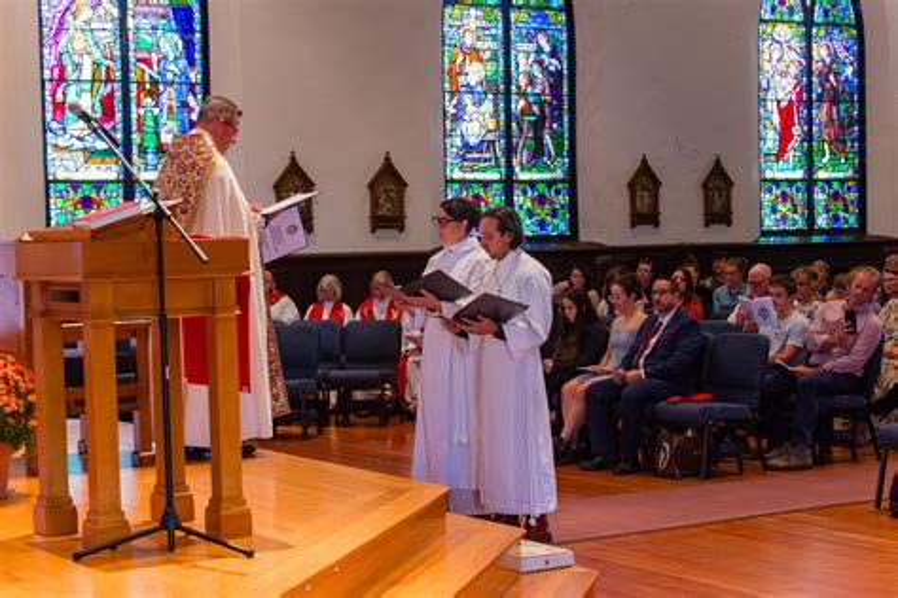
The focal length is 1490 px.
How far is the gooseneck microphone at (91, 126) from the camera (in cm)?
429.3
